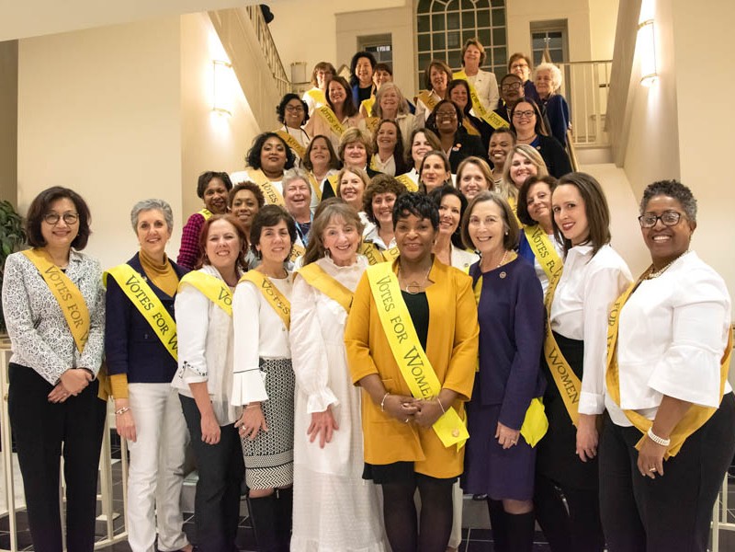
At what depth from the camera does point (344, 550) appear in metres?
2.30

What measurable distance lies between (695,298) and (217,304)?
5.63ft

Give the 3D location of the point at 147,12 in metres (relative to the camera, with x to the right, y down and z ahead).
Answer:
(-0.81, -0.96, 2.28)

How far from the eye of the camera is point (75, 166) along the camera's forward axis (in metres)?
5.57

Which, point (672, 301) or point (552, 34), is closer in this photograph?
point (672, 301)

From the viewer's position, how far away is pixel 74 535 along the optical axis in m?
2.52

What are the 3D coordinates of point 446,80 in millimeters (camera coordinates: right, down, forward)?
(704, -1750, 5566)

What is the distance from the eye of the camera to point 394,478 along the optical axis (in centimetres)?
216

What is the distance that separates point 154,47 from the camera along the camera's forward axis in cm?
552

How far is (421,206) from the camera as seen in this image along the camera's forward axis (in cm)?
218

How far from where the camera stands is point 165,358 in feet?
8.67

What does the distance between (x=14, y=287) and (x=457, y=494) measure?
1.99 meters

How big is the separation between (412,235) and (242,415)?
0.98 m

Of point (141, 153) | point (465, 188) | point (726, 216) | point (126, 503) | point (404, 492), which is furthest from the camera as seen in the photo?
point (141, 153)

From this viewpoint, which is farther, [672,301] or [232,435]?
[232,435]

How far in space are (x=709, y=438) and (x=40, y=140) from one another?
576 cm

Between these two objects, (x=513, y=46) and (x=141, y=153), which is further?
(x=513, y=46)

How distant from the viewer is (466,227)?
7.79 ft

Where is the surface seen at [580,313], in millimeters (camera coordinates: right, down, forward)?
(706, 123, 2061)

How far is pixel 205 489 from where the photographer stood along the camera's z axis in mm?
2461

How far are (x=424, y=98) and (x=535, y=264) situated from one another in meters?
3.45

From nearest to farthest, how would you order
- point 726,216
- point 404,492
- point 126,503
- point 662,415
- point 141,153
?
point 662,415
point 404,492
point 126,503
point 726,216
point 141,153

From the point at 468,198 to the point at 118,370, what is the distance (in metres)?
1.83
